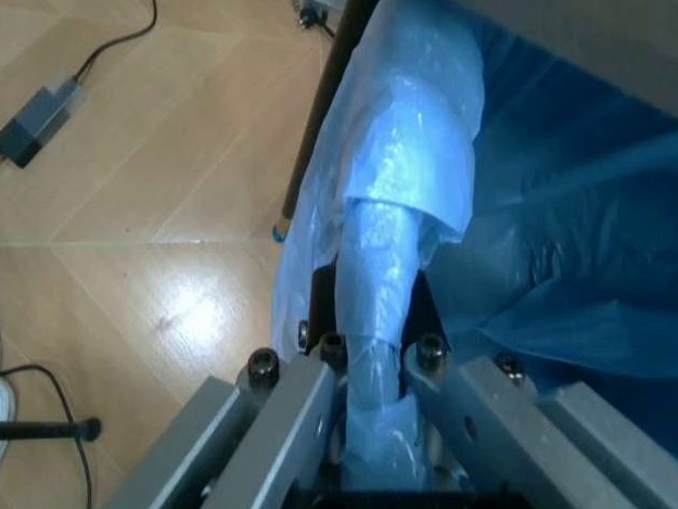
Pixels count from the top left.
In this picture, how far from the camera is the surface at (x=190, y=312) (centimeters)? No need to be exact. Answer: 75 cm.
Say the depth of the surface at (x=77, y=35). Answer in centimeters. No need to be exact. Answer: 78 cm.
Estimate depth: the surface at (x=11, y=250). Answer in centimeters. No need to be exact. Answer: 69 cm.
